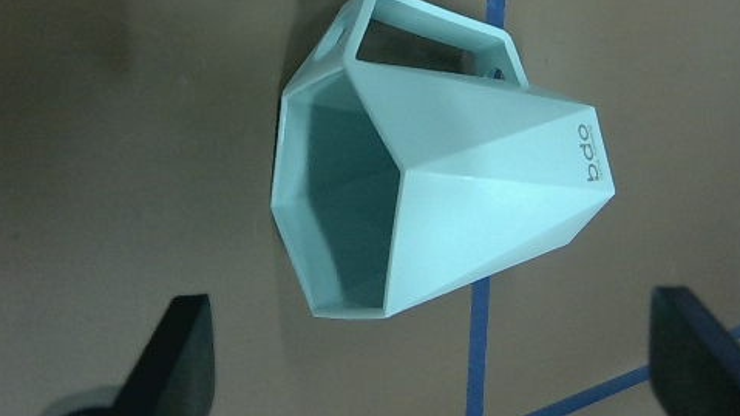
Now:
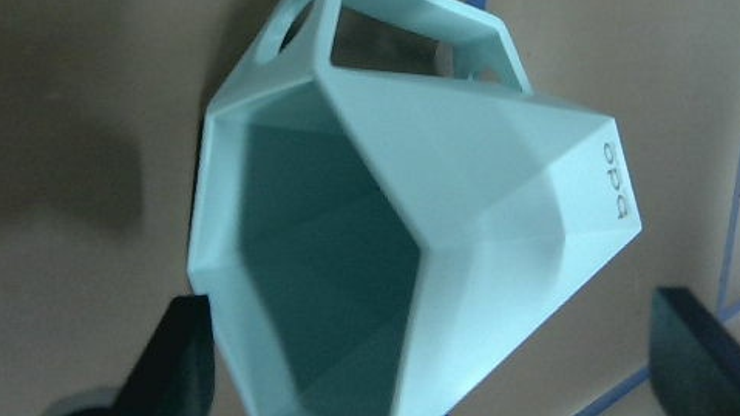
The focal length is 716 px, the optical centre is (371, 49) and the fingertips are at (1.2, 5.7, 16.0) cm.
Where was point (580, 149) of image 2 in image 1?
[551, 125]
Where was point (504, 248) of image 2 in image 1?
[471, 182]
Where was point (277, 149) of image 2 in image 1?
[330, 123]
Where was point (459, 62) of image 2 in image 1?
[477, 65]
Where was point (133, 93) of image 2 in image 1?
[233, 81]
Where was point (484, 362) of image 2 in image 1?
[459, 270]
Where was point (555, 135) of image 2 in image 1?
[527, 113]
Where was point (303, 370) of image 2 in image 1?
[349, 277]
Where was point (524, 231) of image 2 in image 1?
[488, 174]
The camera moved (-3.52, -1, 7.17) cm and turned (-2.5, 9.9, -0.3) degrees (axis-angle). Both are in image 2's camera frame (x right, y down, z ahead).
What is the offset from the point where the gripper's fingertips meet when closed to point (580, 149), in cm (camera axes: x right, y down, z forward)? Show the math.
In image 1: (551, 125)
Lens distortion: small
Without the rotation = (551, 125) rotated by (2.5, -9.9, 0.3) degrees = (423, 92)
Disparity in x = 423 - 580 = -157 px
Pixels from centre = 423 - 371 = 52 px
Depth = (focal length * move right - pixels from centre * move ahead) / disparity = (716 * (-3.52) - 52 * 7.17) / (-157) = (-2520.32 - 372.84) / (-157) = -2893.16 / (-157) = 18.4 cm
Right of the camera = (x - centre x) * depth / focal length = (580 - 371) * 18.4 / 716 = 5.4 cm
Down from the camera = (y - centre y) * depth / focal length = (149 - 49) * 18.4 / 716 = 2.6 cm
From the fingertips = (right, down, depth) - fingertips = (5.4, 2.6, 18.4) - (1.2, 5.7, 16.0) = (4.2, -3.1, 2.4) cm
Between the fingers? no
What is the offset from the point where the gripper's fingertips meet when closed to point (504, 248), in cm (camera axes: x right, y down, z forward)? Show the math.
In image 1: (471, 182)
Lens distortion: small
Without the rotation = (471, 182) rotated by (2.5, -9.9, 0.3) degrees = (346, 149)
Disparity in x = 346 - 504 = -158 px
Pixels from centre = 346 - 371 = -25 px
Depth = (focal length * move right - pixels from centre * move ahead) / disparity = (716 * (-3.52) - (-25) * 7.17) / (-158) = (-2520.32 - (-179.25)) / (-158) = -2341.07 / (-158) = 14.8 cm
Right of the camera = (x - centre x) * depth / focal length = (504 - 371) * 14.8 / 716 = 2.7 cm
Down from the camera = (y - centre y) * depth / focal length = (248 - 49) * 14.8 / 716 = 4.1 cm
From the fingertips = (right, down, depth) - fingertips = (2.7, 4.1, 14.8) - (1.2, 5.7, 16.0) = (1.5, -1.6, -1.2) cm
Between the fingers? maybe
